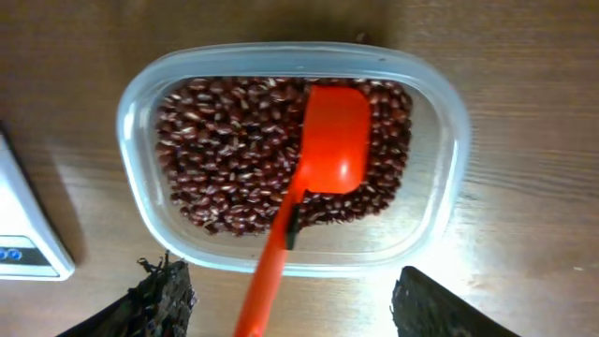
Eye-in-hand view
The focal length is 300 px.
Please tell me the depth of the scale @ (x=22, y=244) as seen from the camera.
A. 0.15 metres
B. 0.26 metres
B.
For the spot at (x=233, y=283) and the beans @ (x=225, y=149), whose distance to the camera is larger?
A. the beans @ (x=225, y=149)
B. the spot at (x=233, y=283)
B.
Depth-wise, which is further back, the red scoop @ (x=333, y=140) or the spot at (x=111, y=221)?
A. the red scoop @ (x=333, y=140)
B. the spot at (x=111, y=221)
B.
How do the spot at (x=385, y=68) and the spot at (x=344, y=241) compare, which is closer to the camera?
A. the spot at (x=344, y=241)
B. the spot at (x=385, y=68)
B.
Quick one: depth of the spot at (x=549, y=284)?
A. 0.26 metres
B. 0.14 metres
A.
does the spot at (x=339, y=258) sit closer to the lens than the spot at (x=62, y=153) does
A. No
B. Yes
B.
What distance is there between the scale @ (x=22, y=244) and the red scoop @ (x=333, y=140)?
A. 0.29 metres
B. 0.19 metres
A.
